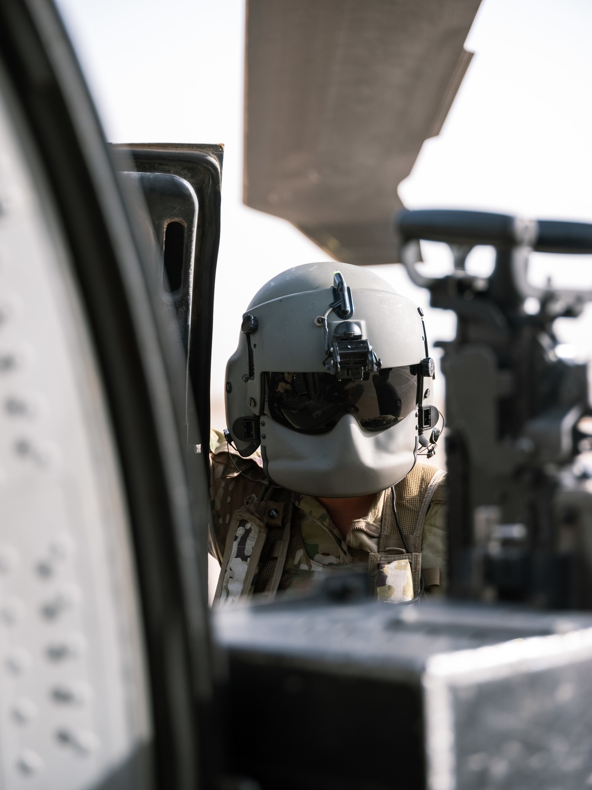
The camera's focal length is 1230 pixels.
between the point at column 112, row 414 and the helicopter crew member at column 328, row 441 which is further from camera The helicopter crew member at column 328, row 441
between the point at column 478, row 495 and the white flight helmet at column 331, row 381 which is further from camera The white flight helmet at column 331, row 381
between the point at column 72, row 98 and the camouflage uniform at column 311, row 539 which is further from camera The camouflage uniform at column 311, row 539
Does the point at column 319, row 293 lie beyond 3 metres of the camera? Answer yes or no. No
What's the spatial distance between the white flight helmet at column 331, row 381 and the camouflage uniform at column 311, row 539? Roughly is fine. 0.24 metres
